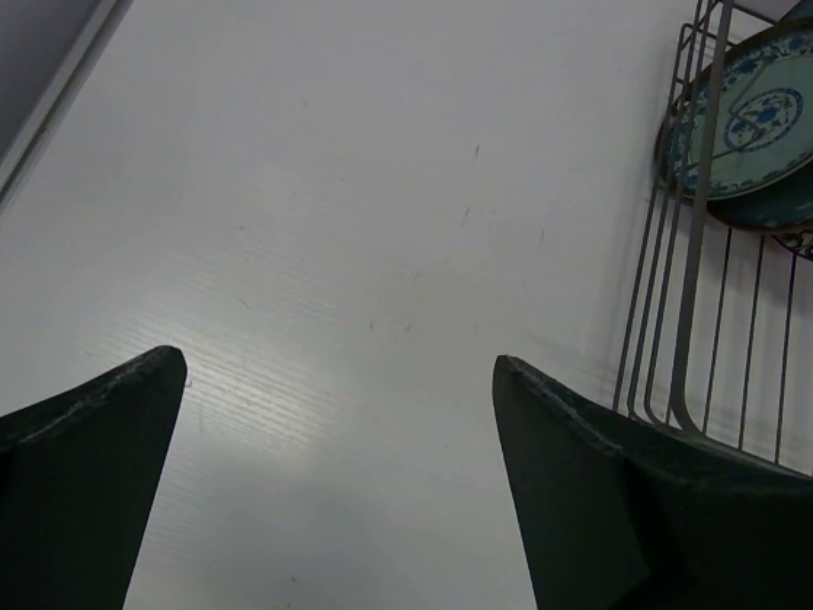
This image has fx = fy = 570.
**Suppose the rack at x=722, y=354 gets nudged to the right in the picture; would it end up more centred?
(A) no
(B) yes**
A

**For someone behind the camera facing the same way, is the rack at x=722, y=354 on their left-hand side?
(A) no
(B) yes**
A

